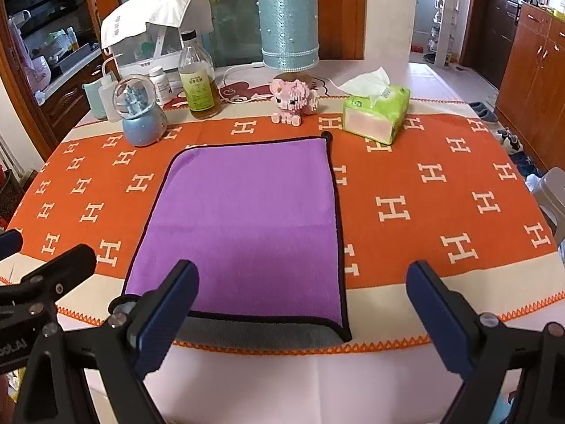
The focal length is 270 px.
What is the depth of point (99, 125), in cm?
60.9
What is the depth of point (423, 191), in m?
0.403
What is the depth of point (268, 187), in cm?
41.4
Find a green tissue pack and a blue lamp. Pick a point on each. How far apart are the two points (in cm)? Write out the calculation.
Green tissue pack: pixel (376, 117), depth ≈ 45.6 cm
Blue lamp: pixel (287, 12), depth ≈ 47.9 cm
Offset across the image ≈ 28.4 cm
Depth offset = 47.9 - 45.6 = 2.3 cm
Straight-line distance = √(offset across the image² + depth offset²) = √(28.4² + 2.3²) = 28.5 cm
